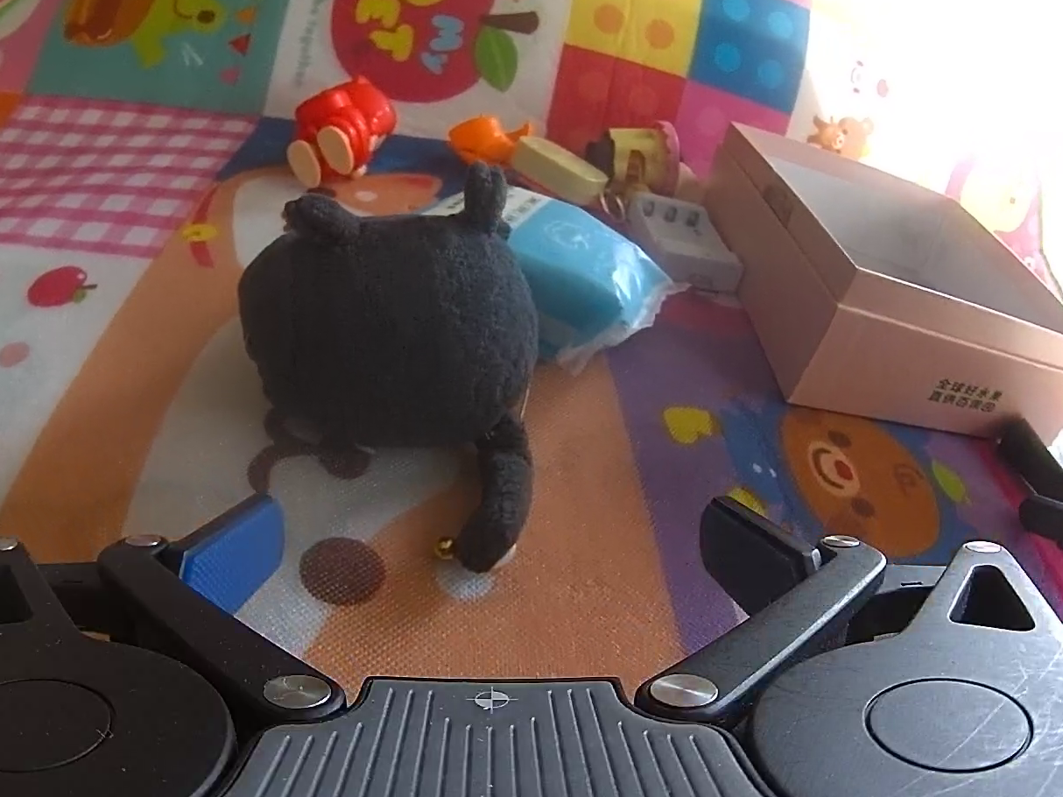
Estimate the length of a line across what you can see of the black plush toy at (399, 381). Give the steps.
True size ≈ 8.0 cm
Edge pixels: (269, 404), (538, 357)
Size in pixels = √((538 − 269)² + (404 − 357)²) = 273 px
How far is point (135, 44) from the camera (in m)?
0.387
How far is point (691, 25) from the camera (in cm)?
43.8
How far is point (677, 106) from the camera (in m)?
0.458
